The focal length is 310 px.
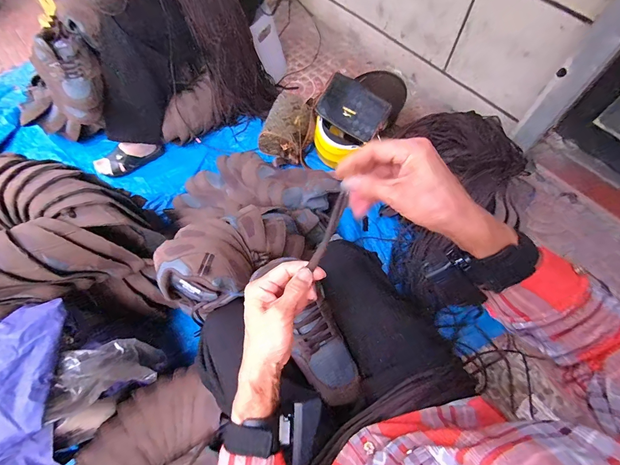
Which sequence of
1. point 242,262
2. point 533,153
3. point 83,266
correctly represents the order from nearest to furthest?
point 242,262, point 83,266, point 533,153

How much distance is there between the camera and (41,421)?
0.48 meters

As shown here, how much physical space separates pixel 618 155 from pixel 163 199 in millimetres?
1584

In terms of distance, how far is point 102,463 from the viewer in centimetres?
59.4

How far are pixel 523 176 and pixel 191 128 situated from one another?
3.598ft

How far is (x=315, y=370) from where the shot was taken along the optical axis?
1.459 feet

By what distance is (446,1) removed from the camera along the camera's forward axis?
104.5 cm

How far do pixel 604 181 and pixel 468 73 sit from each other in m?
0.61

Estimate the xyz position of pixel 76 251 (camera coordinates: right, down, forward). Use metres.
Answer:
(-0.457, 0.038, 0.600)

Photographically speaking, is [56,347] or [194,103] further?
[194,103]

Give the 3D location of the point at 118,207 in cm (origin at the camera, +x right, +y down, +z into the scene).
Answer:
(-41.1, -5.2, 66.2)

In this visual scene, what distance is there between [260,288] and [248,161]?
72.0cm

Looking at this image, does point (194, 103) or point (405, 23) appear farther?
point (405, 23)

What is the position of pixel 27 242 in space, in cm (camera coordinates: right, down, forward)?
(-50.6, 1.9, 54.9)

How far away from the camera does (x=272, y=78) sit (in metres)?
1.26

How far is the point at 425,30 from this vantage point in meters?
1.17

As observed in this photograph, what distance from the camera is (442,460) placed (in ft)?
0.79

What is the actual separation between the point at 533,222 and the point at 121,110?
1.43m

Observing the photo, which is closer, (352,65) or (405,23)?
(405,23)

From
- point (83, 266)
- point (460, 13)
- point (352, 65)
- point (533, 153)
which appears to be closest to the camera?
point (83, 266)

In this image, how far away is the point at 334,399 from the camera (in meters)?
0.43

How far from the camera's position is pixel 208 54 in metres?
1.05

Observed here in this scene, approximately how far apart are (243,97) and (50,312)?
36.91 inches
